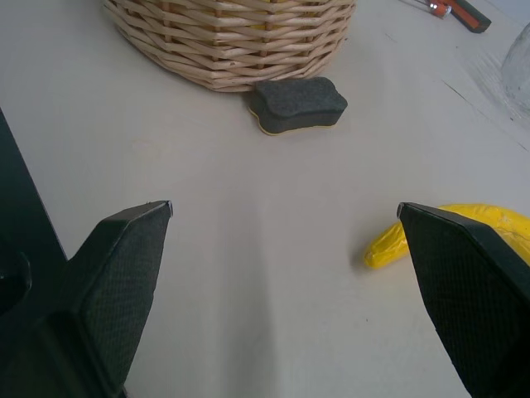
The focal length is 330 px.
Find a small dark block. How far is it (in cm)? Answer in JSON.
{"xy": [286, 105], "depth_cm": 21.9}
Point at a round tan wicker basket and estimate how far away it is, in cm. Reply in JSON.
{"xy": [227, 45], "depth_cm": 20.2}
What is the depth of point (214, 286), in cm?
16.6
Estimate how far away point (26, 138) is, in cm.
18.6
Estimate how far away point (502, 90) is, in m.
0.378
